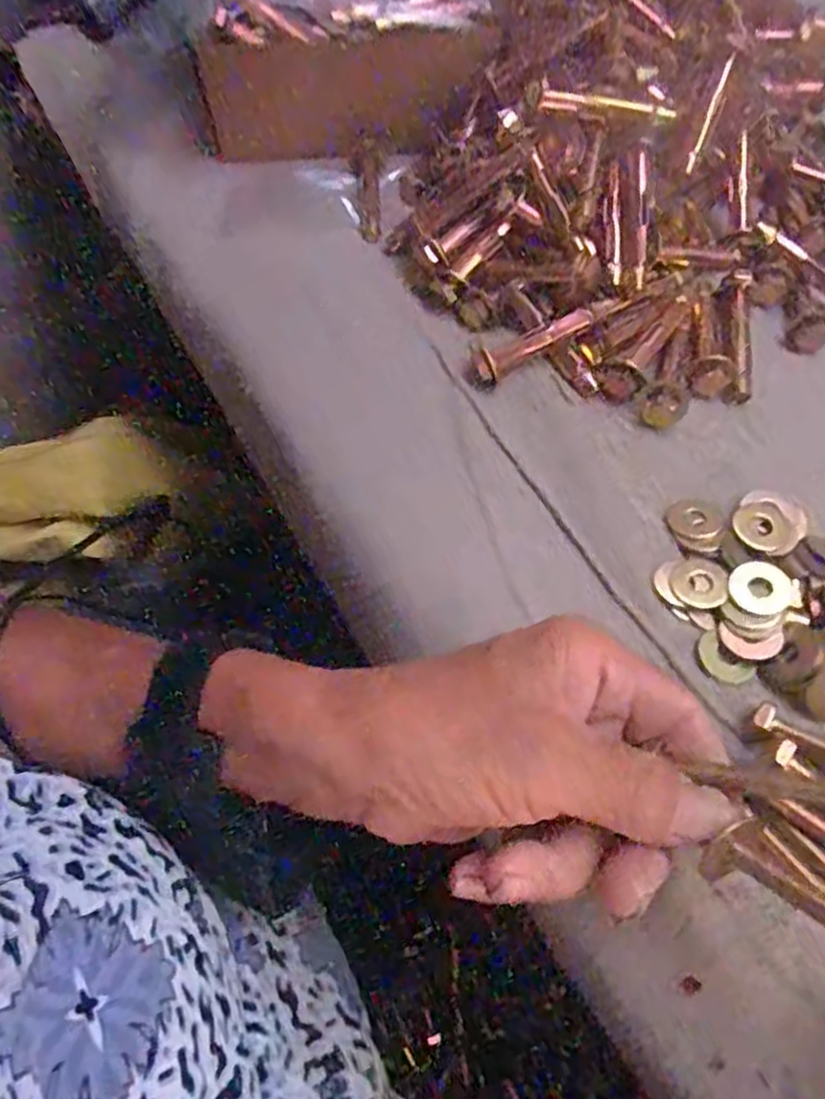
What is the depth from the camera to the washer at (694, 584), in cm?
27.1
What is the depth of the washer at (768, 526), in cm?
27.9
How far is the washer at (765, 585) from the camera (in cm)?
26.5
